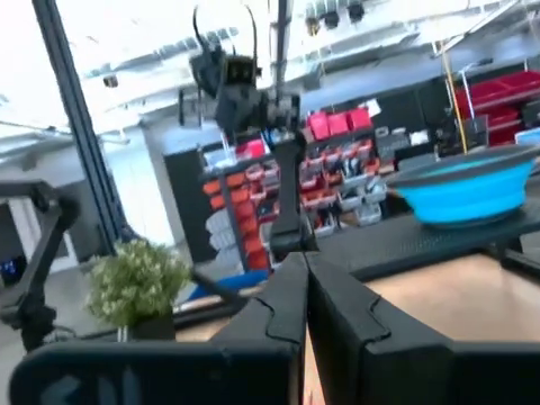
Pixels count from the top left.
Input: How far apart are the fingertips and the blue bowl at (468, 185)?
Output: 41.9 centimeters.
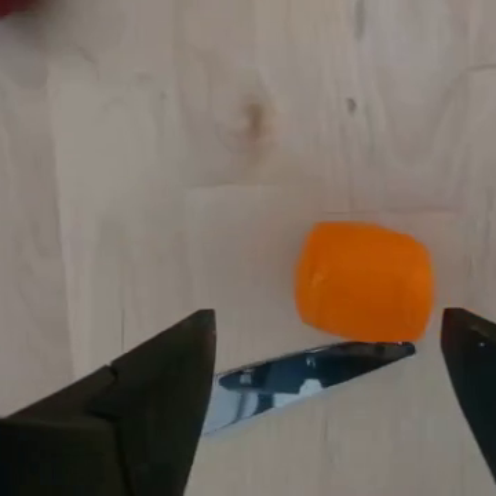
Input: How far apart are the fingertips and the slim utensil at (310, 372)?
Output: 5.2 centimeters.
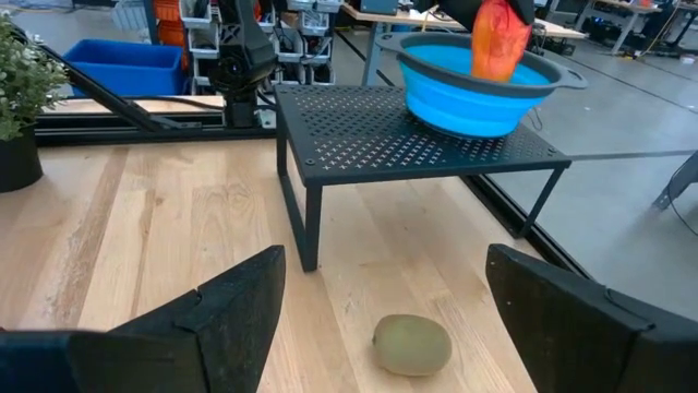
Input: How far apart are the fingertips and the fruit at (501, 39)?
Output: 35.6 centimeters.
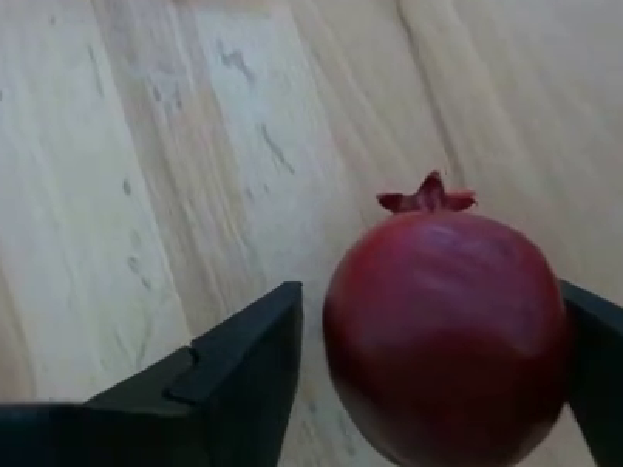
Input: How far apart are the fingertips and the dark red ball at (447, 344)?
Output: 2.9 centimeters.
